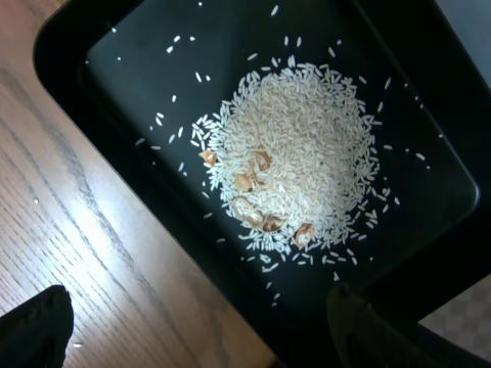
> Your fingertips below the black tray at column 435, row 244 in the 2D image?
Yes
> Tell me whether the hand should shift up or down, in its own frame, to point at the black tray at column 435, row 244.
Down
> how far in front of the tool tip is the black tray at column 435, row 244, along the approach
121 mm
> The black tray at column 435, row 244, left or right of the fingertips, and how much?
Right 169 mm
